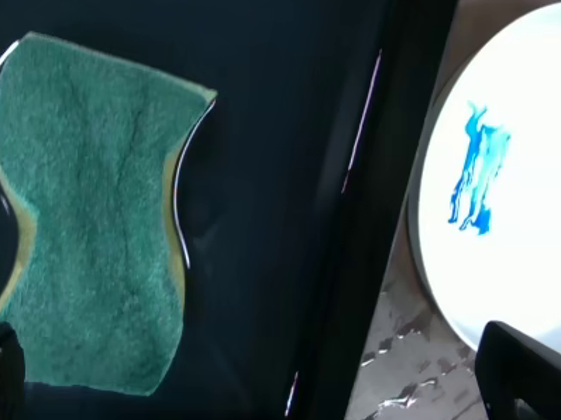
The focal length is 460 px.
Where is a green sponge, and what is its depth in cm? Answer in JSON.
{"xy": [95, 116], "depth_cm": 14.5}
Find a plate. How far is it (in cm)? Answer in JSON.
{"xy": [549, 212], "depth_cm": 25.2}
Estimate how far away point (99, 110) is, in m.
0.145
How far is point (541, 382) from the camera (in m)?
0.074
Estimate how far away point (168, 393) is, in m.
0.194
